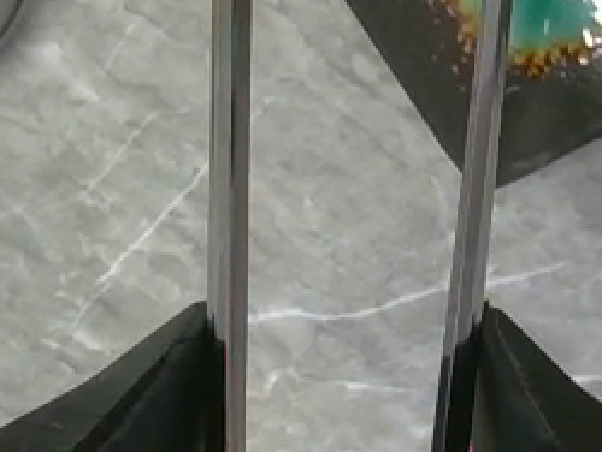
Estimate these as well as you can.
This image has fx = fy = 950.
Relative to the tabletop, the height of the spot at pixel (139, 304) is zero inches.
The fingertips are six inches off the tabletop.
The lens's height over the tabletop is ten inches.
